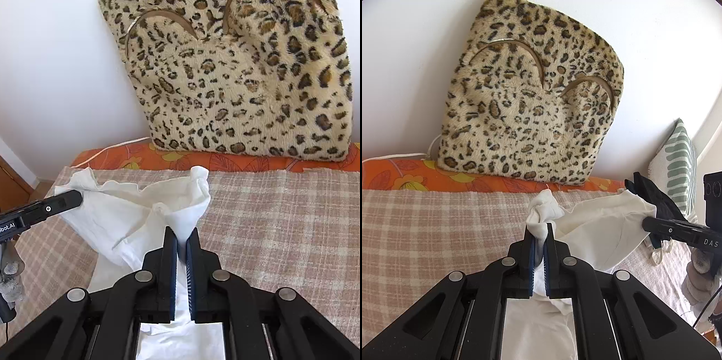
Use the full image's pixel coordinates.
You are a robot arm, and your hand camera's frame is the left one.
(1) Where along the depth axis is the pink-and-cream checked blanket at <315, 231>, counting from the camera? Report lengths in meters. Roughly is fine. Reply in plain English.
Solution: The pink-and-cream checked blanket at <315, 231> has a depth from the camera of 0.20m.
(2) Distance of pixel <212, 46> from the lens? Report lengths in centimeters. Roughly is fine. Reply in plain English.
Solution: Pixel <212, 46> has a depth from the camera of 25cm.
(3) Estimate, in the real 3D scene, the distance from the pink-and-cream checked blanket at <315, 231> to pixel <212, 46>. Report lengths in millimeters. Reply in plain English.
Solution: In the real scene, the pink-and-cream checked blanket at <315, 231> and pixel <212, 46> are separated by 267mm, point to point.
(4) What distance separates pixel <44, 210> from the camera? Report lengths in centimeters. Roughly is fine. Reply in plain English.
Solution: Relative to the camera, pixel <44, 210> sits at a depth of 18cm.
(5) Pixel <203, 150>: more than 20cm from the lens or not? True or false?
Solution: true
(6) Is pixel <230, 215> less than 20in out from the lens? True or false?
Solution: true
